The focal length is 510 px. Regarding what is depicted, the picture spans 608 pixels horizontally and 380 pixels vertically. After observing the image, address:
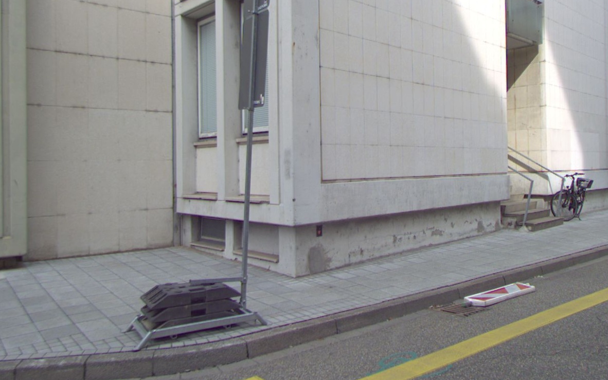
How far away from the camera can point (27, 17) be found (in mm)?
7432

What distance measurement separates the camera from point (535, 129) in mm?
11955

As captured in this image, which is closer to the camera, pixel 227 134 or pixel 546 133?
pixel 227 134

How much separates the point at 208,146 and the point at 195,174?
600 mm

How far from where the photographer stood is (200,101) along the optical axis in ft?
28.4

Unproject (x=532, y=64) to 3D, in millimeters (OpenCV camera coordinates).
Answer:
(5453, -2881, 11907)

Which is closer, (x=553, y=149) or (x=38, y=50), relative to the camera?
(x=38, y=50)

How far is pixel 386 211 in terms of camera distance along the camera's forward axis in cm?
766

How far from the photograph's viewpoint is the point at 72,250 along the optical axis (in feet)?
26.1

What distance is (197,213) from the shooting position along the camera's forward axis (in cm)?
855

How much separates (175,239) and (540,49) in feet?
30.2

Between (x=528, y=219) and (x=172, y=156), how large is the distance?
7133mm

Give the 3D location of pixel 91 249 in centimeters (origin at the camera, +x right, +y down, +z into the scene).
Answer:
(-331, 88, 810)

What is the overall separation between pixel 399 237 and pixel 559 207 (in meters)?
6.13

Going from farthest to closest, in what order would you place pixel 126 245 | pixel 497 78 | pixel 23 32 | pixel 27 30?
pixel 497 78
pixel 126 245
pixel 27 30
pixel 23 32

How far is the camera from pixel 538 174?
11956 mm

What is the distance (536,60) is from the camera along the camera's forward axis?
11.8 meters

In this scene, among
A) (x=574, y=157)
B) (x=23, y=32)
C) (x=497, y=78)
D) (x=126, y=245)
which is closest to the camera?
(x=23, y=32)

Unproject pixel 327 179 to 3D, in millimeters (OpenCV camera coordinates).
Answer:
(323, -137, 6917)

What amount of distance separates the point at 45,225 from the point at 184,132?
2.48m

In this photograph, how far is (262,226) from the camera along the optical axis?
7.53 metres

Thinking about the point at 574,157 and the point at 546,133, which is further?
the point at 574,157

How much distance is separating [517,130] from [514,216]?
8.62 feet
